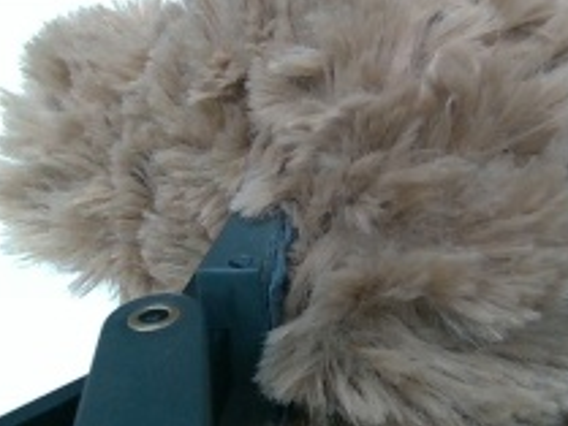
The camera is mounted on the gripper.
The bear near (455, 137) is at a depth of 8 centimeters.
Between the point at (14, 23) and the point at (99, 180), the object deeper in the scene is the point at (14, 23).
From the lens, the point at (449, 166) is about 8 centimeters away.
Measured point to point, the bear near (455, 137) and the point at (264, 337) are 4 centimeters apart.
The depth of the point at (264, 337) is 8 centimeters.
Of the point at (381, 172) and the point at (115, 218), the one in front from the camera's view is the point at (381, 172).
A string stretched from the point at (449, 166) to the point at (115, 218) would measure 5 centimeters.
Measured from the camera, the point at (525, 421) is 7 centimeters away.
